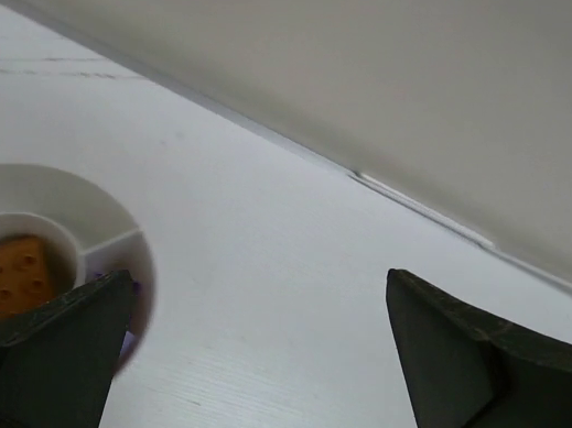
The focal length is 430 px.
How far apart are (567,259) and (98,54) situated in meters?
0.62

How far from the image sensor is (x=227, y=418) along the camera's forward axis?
33.0 centimetres

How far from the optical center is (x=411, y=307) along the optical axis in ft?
0.41

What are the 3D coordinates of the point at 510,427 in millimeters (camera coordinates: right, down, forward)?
(38, 36, 72)

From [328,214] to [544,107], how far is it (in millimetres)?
221

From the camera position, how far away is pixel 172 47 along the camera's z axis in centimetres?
44.2

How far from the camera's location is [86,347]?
11.3 centimetres

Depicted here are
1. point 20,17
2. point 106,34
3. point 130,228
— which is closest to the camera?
point 130,228

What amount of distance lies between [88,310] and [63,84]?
1.120 ft

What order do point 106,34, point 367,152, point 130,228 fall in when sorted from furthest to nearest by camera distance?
point 367,152, point 106,34, point 130,228

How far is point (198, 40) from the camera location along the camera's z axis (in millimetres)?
426

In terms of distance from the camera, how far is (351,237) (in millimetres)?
465

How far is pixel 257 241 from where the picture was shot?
16.14 inches

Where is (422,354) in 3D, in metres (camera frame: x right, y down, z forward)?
(0.037, 0.038, 0.115)

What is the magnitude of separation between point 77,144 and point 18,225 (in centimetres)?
17.2

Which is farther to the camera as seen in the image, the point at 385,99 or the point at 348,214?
the point at 348,214

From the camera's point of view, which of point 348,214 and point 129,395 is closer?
point 129,395

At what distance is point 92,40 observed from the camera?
43.7cm

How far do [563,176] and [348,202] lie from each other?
0.23 m

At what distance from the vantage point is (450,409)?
0.10 metres

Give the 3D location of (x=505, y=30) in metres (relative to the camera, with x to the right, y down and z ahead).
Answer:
(0.171, -0.144, 0.346)

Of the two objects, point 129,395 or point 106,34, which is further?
point 106,34

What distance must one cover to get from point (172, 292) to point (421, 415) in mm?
271
